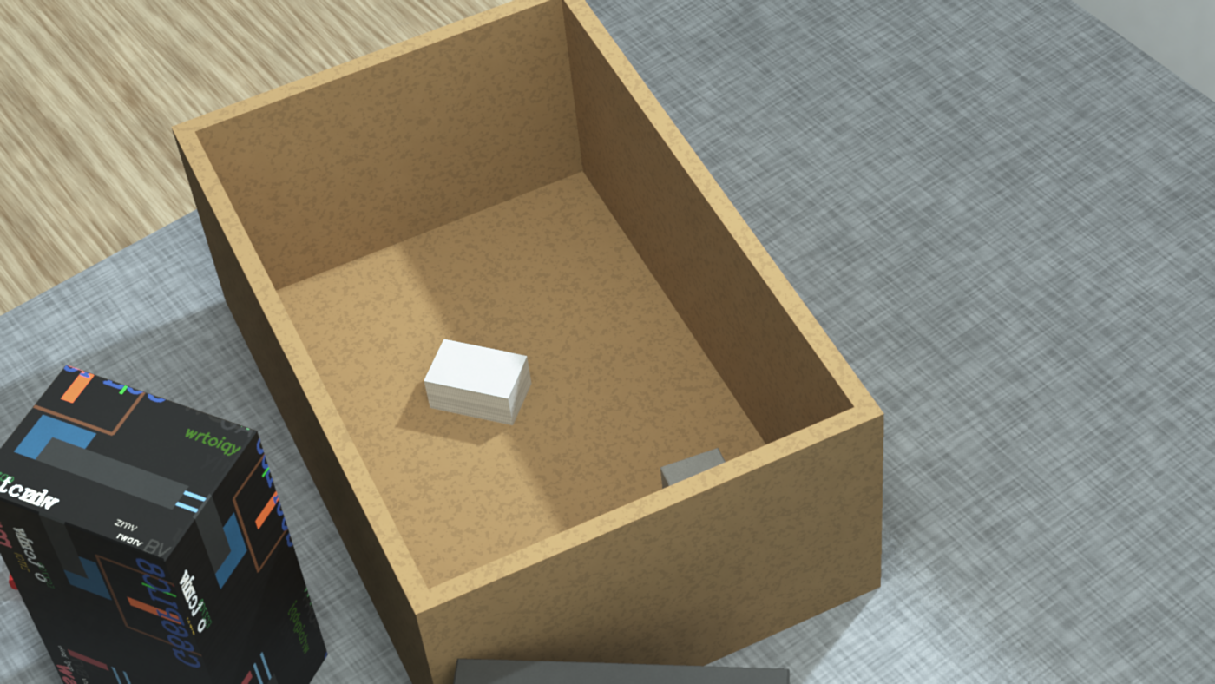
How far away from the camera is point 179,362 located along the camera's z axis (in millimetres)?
1109

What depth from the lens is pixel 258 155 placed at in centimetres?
106.5

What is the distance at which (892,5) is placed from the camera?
4.051 feet

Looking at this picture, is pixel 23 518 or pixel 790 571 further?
pixel 790 571

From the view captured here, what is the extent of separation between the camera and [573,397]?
107.1 cm

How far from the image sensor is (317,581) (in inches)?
40.10

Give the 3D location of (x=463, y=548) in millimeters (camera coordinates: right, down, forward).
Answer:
(-64, 92, 1020)

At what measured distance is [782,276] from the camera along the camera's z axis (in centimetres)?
95.3

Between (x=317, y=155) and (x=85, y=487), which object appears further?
(x=317, y=155)

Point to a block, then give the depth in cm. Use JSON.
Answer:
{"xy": [478, 382], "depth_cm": 105.6}

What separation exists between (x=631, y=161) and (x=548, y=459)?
0.146m

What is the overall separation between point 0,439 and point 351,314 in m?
0.176

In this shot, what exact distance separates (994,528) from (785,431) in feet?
0.331

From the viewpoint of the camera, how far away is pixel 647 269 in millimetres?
1120

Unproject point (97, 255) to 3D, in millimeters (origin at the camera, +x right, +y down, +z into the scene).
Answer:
(-457, -77, 2052)

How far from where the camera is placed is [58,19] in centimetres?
226.8

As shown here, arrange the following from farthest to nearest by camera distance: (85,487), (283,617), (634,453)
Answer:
(634,453), (283,617), (85,487)

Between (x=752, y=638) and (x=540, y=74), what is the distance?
303 millimetres
